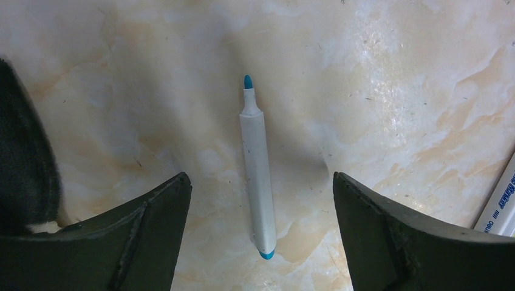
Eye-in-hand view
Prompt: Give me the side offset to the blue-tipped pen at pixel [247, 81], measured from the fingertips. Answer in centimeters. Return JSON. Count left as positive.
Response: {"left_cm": 0.7}

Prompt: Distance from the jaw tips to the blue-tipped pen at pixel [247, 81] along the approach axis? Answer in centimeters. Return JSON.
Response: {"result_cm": 2.8}

